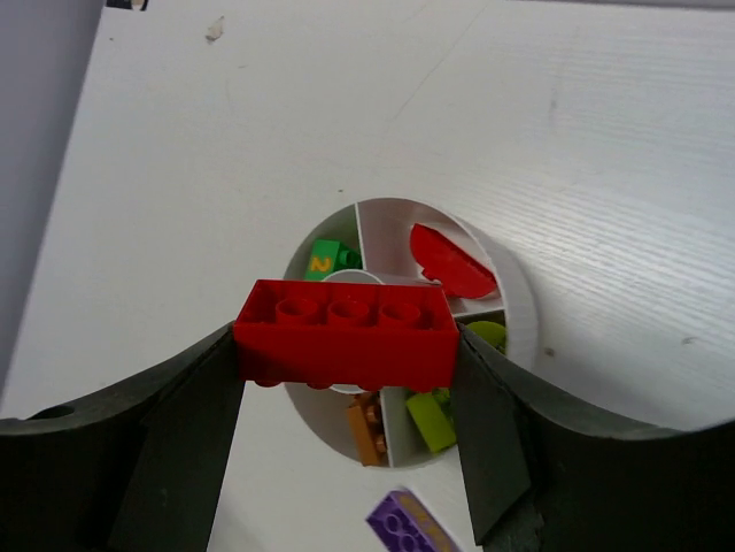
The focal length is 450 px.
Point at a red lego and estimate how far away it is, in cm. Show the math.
Location: (319, 334)
Opposite edges: (234, 332), (457, 339)
Span in pixels = sqrt((457 - 234)^2 + (339 - 332)^2) = 223 px
Actual span: about 6.3 cm
Distance = focal length * actual span / span in pixels = 450 * 6.3 / 223 = 12.7 cm
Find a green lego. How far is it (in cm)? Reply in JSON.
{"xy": [330, 258], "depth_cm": 27.4}
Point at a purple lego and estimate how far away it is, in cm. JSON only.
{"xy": [402, 522], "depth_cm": 30.8}
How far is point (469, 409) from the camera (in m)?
0.116
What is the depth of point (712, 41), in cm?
25.1
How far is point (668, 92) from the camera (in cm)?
26.1
